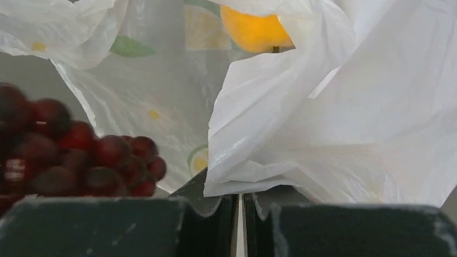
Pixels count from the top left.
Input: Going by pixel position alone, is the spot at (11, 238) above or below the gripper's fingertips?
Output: below
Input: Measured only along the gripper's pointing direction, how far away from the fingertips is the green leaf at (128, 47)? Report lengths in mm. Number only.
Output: 170
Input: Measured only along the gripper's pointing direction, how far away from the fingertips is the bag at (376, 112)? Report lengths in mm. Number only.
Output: 100
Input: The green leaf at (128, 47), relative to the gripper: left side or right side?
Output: left
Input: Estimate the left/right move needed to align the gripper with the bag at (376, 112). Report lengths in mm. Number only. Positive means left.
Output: -129
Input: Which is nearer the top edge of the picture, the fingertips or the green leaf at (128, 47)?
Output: the green leaf at (128, 47)
